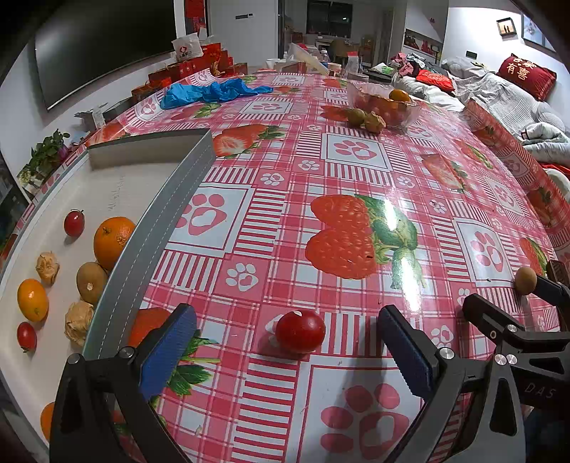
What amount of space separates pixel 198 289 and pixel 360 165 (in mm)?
184

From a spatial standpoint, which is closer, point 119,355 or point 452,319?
point 119,355

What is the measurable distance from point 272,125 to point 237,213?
16.2 cm

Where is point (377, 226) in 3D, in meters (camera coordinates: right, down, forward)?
(0.067, -0.013, 0.153)

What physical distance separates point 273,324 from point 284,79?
22.43 inches

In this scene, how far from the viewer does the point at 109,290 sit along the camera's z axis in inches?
3.27

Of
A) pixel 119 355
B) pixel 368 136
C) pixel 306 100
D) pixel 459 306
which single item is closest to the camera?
pixel 119 355

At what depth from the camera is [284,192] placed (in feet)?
0.572

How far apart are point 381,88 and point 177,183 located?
377 millimetres

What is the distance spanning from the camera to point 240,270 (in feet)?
0.430

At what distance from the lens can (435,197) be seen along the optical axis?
180 mm

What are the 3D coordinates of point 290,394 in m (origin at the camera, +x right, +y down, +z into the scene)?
(0.002, 0.073, 0.089)

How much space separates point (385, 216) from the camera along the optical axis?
16.0cm

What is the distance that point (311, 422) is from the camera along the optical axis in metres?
0.080

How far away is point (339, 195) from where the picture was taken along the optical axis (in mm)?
173

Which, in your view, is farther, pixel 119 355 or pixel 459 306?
pixel 459 306

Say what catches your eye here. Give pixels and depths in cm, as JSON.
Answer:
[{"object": "red tomato", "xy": [300, 332], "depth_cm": 9.2}]

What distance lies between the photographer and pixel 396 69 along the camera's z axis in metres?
1.586
